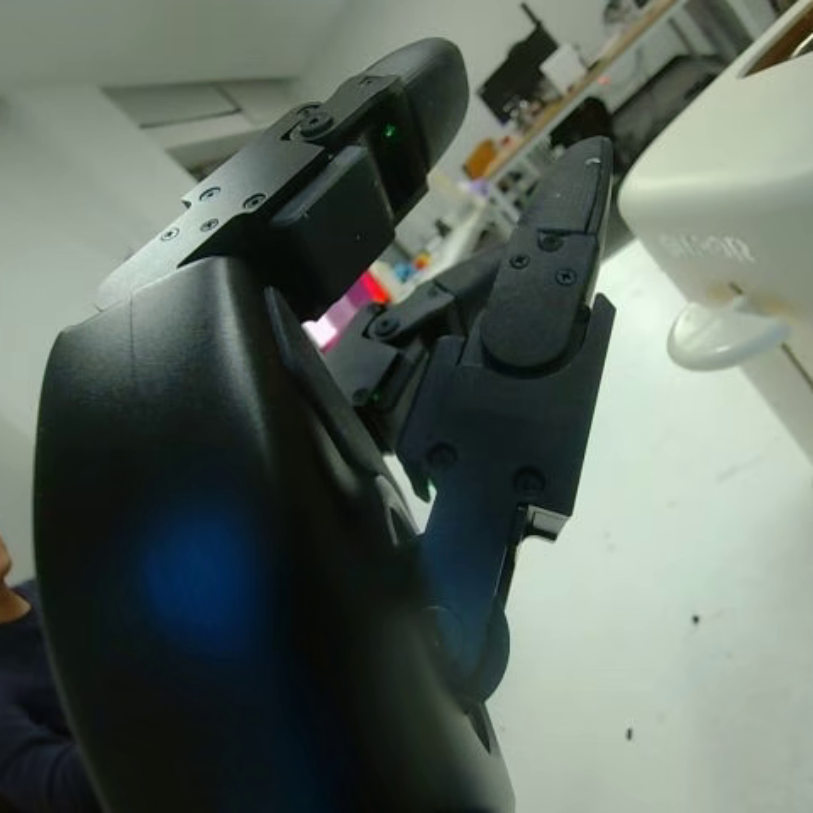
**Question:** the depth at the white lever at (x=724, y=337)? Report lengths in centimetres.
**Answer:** 13.8 cm

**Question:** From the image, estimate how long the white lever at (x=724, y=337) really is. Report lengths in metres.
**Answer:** 0.033 m

